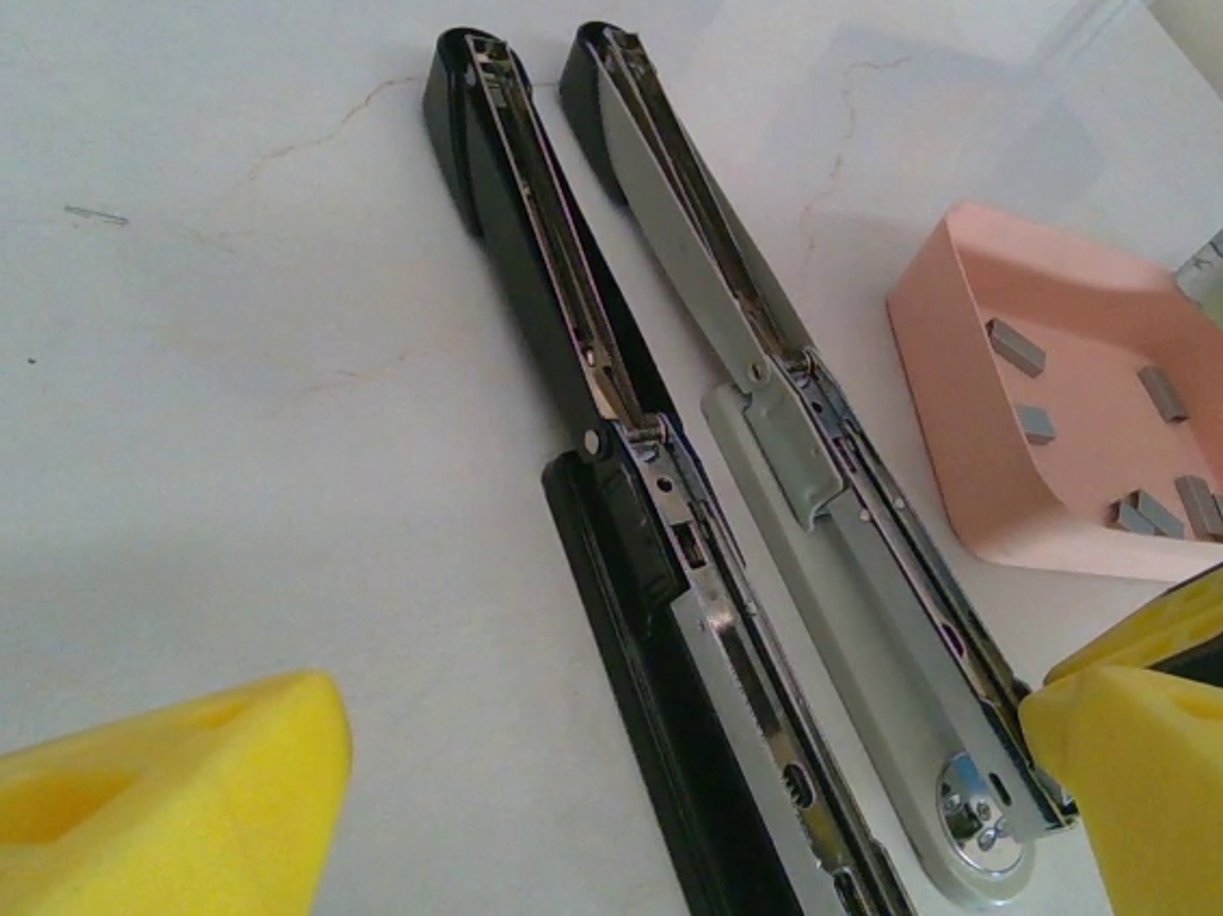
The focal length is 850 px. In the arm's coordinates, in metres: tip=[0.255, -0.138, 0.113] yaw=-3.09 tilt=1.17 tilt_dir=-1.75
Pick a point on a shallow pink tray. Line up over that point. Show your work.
Shallow pink tray: pixel (1107, 312)
Where the gripper would land: (467, 859)
Error right in the picture ≈ 0.237 m
Error up in the picture ≈ 0.224 m
Picture right, in the arm's axes = (cos(yaw), sin(yaw)) = (cos(-3.09), sin(-3.09)) = (-0.999, -0.052)
Picture up, in the arm's axes = (-sin(yaw), cos(yaw)) = (0.052, -0.999)
Move = error right * picture right + error up * picture up = 0.237 * (-0.999, -0.052) + 0.224 * (0.052, -0.999) = (-0.225, -0.236) m
New position = tip + move = (0.255, -0.138) + (-0.225, -0.236) = (0.030, -0.374) m
Distance to move = sqrt((-0.225)^2 + (-0.236)^2) = 0.326 m
Lined up to begin with (within 0.02 m)? 0.326 >= 0.02, so no
